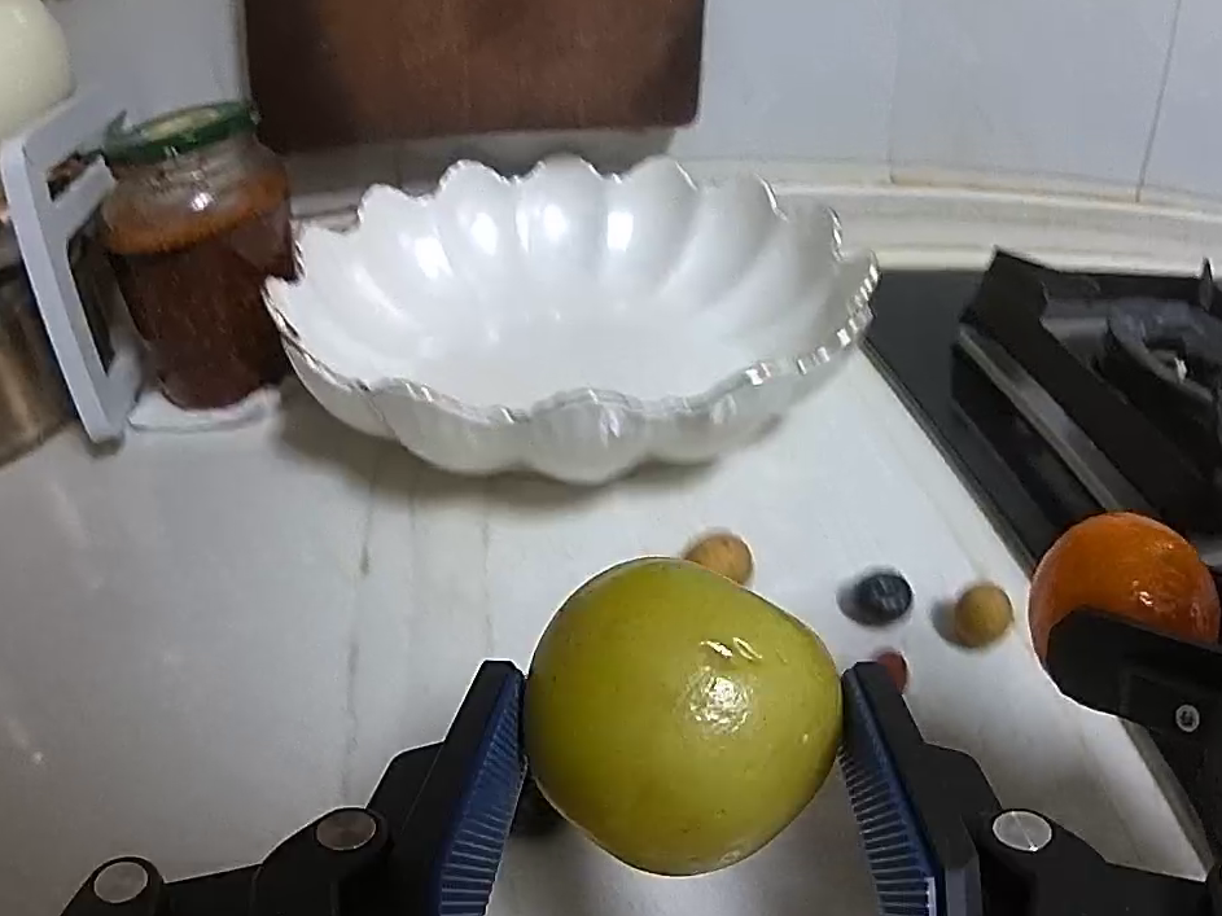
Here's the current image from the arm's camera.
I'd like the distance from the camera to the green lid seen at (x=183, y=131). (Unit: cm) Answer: 28.5 cm
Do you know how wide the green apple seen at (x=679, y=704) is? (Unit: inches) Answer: 1.7 in
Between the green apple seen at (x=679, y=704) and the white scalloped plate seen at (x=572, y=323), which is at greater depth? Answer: the white scalloped plate
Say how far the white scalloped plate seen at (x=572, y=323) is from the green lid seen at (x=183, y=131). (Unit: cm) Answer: 23.1 cm
